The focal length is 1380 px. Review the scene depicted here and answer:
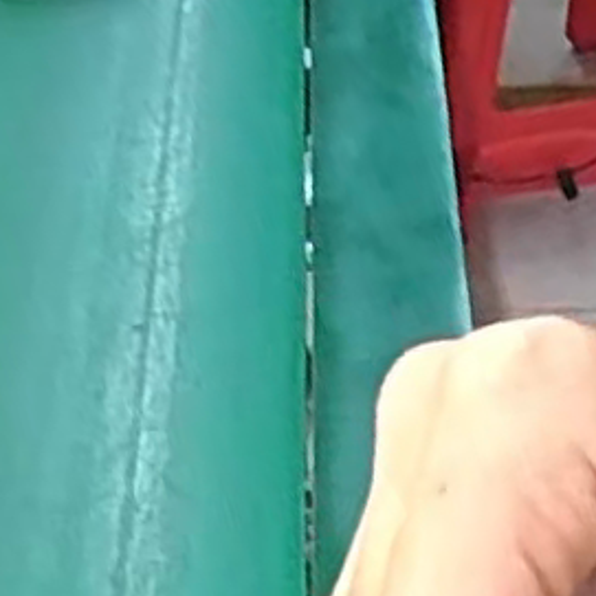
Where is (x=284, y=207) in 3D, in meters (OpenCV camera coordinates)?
(-0.005, -0.033, 0.504)

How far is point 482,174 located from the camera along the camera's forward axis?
1403 mm

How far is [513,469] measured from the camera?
162 mm

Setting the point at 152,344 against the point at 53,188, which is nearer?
the point at 152,344

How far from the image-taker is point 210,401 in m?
0.43

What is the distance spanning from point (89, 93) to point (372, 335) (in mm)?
163

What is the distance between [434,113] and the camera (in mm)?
526

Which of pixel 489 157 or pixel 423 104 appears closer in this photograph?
pixel 423 104

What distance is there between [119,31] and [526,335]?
0.42m

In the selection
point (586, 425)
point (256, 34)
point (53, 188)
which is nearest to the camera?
point (586, 425)

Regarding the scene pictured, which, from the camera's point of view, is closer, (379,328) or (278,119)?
(379,328)

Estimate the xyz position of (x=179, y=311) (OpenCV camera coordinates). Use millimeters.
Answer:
(-39, 4, 456)

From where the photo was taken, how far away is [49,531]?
15.25 inches

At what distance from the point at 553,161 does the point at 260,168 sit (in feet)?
3.07

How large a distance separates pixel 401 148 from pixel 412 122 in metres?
0.02

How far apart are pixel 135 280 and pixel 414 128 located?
126 millimetres

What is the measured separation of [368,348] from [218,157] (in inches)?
4.37

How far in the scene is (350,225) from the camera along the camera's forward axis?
0.48m

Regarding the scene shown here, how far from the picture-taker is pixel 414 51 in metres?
0.55

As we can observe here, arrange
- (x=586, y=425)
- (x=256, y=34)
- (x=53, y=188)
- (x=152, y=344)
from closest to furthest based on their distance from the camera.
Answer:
(x=586, y=425) → (x=152, y=344) → (x=53, y=188) → (x=256, y=34)

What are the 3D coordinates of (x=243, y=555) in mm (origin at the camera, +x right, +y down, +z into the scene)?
(-16, 73, 389)

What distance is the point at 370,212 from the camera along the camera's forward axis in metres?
0.49

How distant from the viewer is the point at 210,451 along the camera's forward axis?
416 mm
